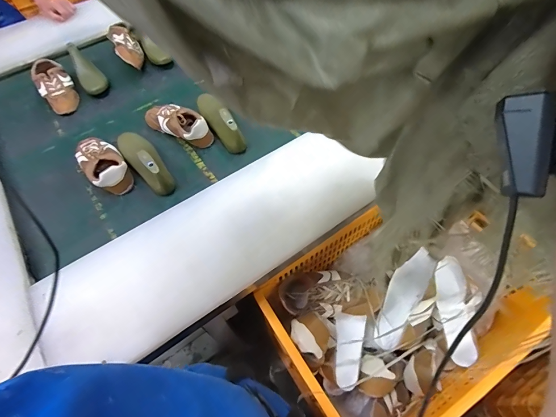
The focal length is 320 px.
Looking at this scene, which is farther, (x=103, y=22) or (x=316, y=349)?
(x=103, y=22)

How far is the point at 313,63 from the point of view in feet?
0.841

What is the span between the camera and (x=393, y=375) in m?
0.699

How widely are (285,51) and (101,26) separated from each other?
44.32 inches

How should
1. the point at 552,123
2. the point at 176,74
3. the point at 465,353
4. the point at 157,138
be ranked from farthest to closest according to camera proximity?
1. the point at 176,74
2. the point at 157,138
3. the point at 465,353
4. the point at 552,123

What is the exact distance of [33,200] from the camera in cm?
78.4

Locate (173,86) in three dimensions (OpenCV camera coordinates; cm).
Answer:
(-32.6, -38.1, 99.9)

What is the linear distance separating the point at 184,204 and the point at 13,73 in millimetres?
819

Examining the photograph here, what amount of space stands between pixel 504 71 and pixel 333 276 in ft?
1.782

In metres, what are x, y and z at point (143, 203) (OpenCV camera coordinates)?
(-0.318, -0.012, 0.759)

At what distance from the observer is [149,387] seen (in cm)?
25.9

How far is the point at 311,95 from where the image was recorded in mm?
452

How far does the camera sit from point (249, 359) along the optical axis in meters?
1.023

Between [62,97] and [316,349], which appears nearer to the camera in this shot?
[316,349]

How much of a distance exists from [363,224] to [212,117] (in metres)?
0.473

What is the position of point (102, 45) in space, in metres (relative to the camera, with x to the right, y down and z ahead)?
(-0.601, -0.558, 1.098)

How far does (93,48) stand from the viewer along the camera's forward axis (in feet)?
3.592

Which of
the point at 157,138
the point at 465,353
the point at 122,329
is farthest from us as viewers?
the point at 157,138

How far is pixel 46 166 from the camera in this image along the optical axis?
0.851m

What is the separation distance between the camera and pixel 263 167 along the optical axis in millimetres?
750

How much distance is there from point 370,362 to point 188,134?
70.0 cm

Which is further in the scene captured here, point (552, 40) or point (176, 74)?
point (176, 74)

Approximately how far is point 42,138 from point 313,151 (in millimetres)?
757
